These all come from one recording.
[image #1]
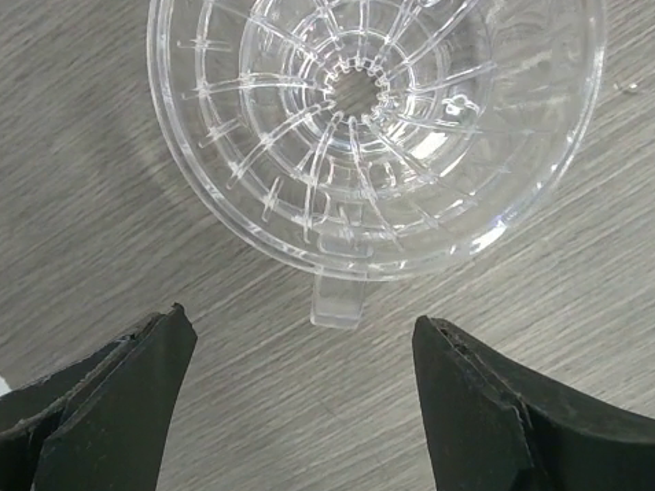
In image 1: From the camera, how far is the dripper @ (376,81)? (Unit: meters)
about 0.203 meters
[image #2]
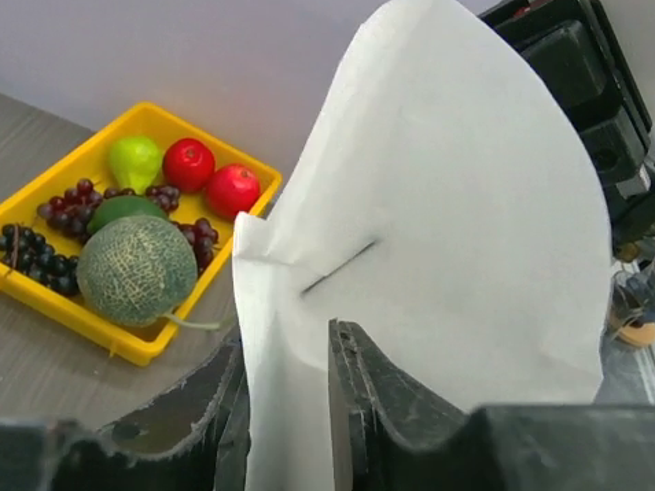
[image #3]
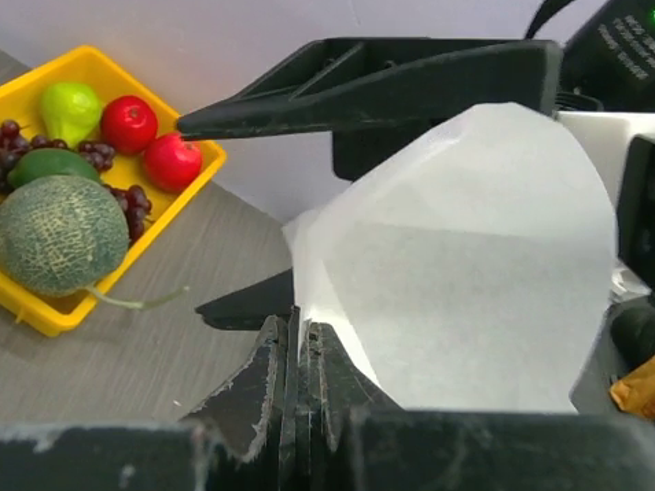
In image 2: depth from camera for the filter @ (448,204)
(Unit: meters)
about 0.177 meters
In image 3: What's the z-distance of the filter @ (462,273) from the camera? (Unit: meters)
about 0.176 meters
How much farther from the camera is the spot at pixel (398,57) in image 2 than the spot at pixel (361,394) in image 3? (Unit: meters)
0.076 meters
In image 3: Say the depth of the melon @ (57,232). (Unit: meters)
about 0.464 meters
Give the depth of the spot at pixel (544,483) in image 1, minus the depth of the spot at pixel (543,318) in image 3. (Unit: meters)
-0.108 meters
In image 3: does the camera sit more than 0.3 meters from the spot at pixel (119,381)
yes
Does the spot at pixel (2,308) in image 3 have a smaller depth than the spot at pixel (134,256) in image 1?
no
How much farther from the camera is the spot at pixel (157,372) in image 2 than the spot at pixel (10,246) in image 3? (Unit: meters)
0.136 meters
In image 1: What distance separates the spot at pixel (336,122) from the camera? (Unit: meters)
about 0.203 meters
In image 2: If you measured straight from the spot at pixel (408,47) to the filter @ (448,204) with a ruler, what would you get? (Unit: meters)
about 0.050 meters
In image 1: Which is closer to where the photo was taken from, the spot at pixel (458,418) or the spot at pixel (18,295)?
the spot at pixel (458,418)
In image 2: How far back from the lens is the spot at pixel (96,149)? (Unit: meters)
about 0.726 meters
